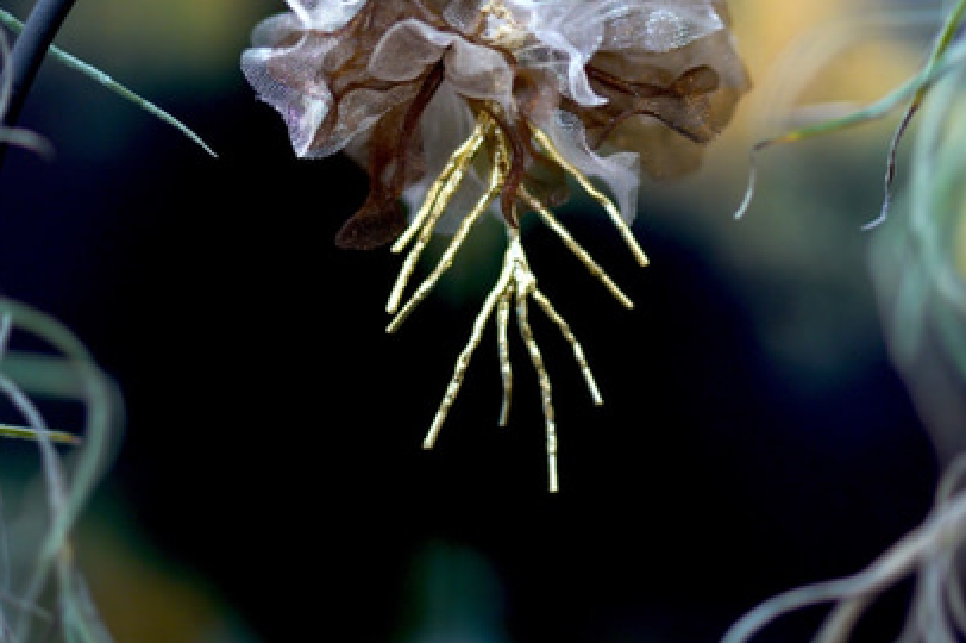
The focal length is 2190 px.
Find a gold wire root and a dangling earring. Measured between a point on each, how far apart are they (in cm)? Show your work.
Gold wire root: pixel (507, 279), depth ≈ 23.2 cm
Dangling earring: pixel (507, 77), depth ≈ 22.6 cm
Offset across the image ≈ 2.2 cm
Depth offset = 23.2 - 22.6 = 0.6 cm
Straight-line distance = √(offset across the image² + depth offset²) = √(2.2² + 0.6²) = 2.3 cm
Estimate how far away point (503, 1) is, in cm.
23.3
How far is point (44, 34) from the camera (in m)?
0.202
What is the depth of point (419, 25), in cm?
22.8
